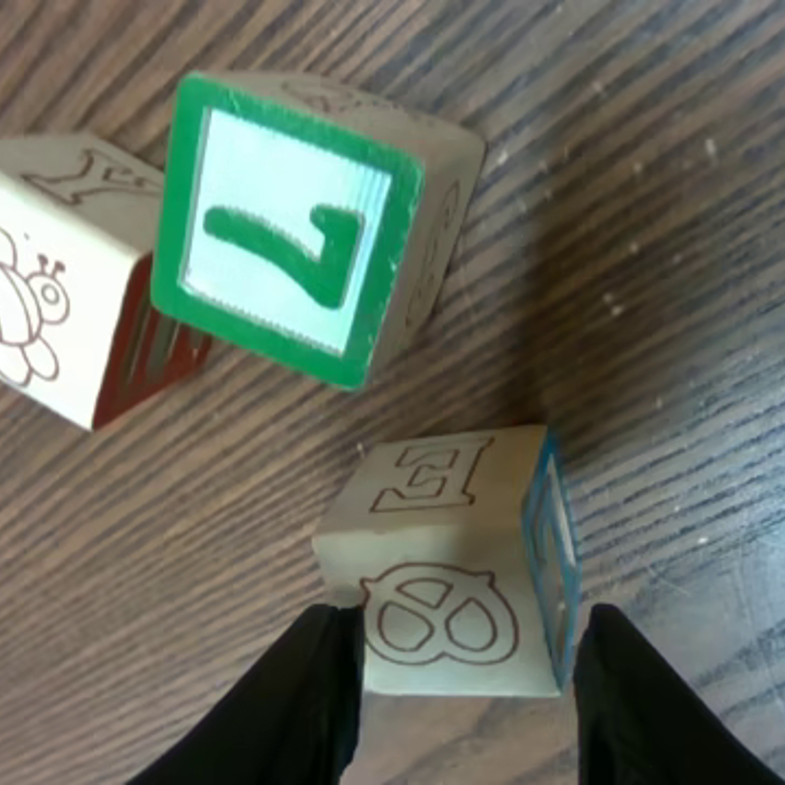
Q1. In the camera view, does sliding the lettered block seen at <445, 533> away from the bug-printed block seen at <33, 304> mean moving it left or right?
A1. right

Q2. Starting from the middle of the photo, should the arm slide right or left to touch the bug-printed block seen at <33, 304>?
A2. left

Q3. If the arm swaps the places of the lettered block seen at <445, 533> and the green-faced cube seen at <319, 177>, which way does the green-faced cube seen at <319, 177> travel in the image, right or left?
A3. right

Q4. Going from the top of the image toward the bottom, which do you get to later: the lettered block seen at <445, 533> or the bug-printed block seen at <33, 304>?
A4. the lettered block

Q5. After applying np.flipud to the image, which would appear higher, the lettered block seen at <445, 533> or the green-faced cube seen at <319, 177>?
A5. the lettered block

